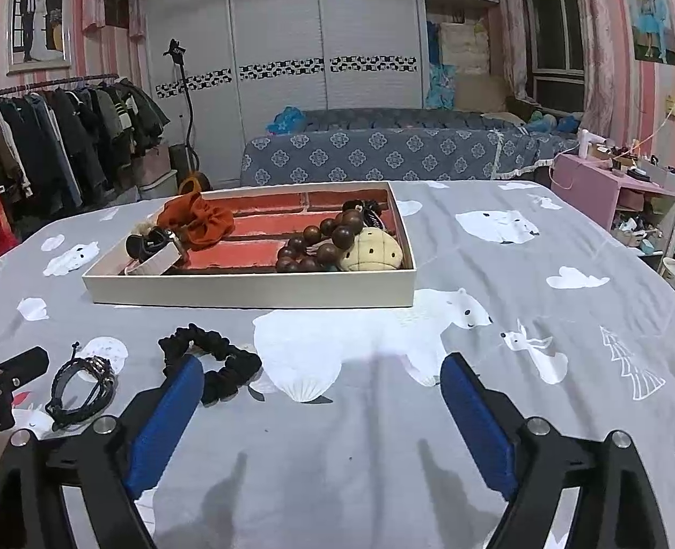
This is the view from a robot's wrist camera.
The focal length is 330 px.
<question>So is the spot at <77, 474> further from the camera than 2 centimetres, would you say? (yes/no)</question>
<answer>yes</answer>
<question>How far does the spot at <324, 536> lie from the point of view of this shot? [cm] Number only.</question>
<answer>11</answer>
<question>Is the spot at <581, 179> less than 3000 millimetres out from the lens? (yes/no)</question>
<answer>yes</answer>
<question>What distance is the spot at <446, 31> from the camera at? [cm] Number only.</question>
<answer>275</answer>
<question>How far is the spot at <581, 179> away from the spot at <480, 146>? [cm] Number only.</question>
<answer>57</answer>
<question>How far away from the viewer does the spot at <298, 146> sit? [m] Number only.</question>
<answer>1.44</answer>
